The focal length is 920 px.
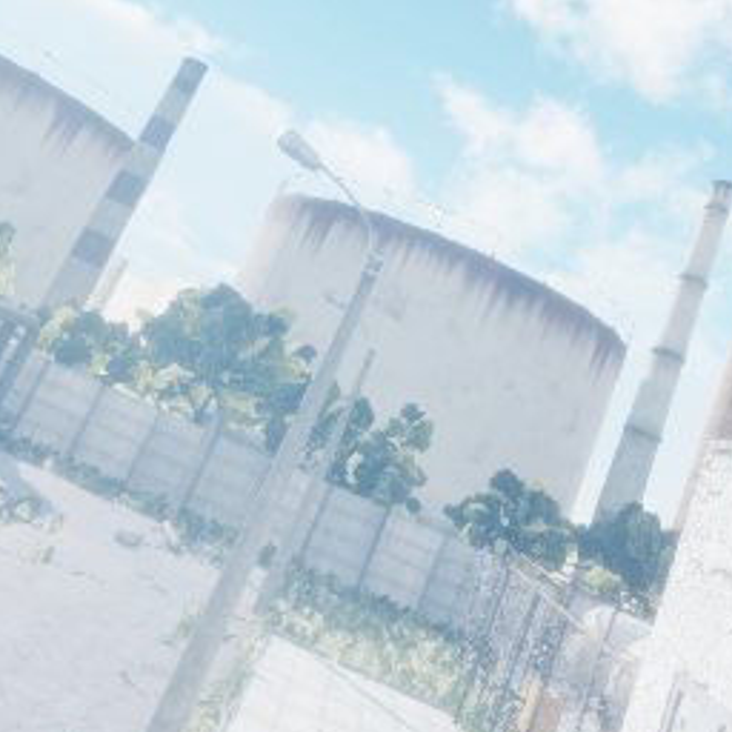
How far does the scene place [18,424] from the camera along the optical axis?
150 feet

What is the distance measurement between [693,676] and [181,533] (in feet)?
99.4

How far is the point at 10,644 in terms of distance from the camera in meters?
20.4

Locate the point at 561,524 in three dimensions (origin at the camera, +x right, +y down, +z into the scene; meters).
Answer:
(9.89, 7.34, 47.32)

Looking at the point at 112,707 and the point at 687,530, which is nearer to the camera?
the point at 687,530

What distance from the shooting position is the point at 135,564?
1245 inches

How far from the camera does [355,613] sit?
38.4 metres

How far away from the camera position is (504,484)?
158 ft

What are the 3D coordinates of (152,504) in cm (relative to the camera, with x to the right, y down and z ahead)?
(-876, 530, 4218)

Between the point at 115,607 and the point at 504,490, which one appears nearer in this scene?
the point at 115,607

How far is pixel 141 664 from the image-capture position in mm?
22370

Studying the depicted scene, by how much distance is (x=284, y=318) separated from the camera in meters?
49.1

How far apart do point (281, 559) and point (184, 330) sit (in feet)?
70.9

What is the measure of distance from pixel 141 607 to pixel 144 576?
3.38 metres

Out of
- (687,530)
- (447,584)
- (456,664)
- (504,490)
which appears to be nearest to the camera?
(687,530)

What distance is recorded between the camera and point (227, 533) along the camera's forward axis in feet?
141

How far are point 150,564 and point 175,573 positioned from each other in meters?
0.92

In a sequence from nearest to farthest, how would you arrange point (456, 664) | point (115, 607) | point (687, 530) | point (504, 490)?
point (687, 530) < point (115, 607) < point (456, 664) < point (504, 490)

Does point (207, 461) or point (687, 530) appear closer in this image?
point (687, 530)

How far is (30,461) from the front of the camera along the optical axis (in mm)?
41548

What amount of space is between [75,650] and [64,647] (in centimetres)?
26

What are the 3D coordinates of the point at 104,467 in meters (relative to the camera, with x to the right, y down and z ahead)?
(-11.71, 4.05, 45.43)

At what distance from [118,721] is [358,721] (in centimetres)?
809
